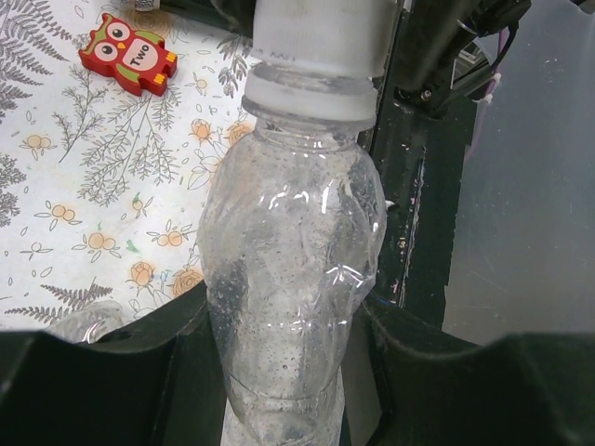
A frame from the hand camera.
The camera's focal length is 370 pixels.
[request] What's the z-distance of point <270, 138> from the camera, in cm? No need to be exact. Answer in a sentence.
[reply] The distance between the lens and point <270, 138> is 8 centimetres.
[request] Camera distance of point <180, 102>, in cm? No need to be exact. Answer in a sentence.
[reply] Looking through the camera, point <180, 102> is about 34 centimetres away.
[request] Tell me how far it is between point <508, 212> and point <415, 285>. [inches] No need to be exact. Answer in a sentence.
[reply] The Euclidean distance from point <508, 212> to point <415, 285> measures 7 inches.
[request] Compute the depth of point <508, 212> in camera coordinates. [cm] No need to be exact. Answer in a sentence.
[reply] In camera coordinates, point <508, 212> has a depth of 45 centimetres.
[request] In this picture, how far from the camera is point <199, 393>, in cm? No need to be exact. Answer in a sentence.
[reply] The depth of point <199, 393> is 9 centimetres.
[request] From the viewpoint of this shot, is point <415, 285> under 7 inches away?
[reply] No
